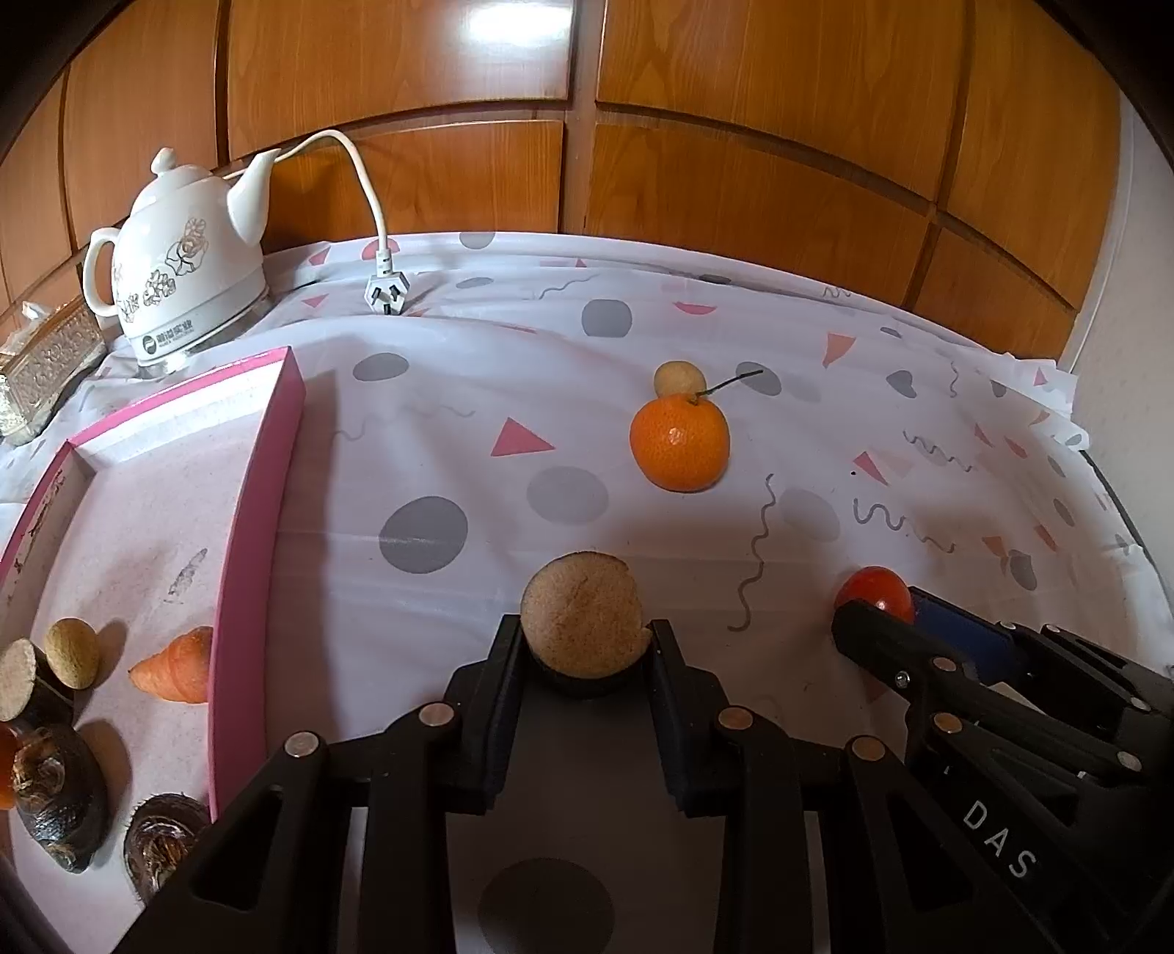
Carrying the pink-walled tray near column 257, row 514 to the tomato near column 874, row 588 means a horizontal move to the right in the frame.
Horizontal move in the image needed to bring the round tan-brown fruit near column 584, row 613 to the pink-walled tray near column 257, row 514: left.
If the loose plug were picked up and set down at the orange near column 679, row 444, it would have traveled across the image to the right.
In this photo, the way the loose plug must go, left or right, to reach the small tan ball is right.
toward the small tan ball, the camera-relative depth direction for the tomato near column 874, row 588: farther
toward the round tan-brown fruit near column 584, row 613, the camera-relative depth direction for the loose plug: closer
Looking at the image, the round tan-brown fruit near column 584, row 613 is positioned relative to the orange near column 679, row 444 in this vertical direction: down.
